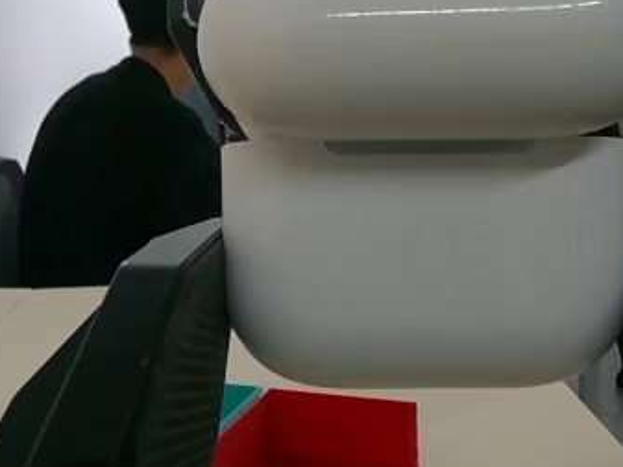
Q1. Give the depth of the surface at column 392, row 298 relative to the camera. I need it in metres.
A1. Approx. 0.085 metres

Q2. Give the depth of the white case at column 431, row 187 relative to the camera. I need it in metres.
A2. Approx. 0.084 metres

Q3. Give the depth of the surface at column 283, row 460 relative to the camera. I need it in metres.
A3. Approx. 0.377 metres

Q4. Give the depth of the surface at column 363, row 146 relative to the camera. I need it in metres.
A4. Approx. 0.085 metres

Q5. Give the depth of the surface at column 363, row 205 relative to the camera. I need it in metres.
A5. Approx. 0.085 metres

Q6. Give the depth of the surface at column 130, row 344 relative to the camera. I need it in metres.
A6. Approx. 0.070 metres

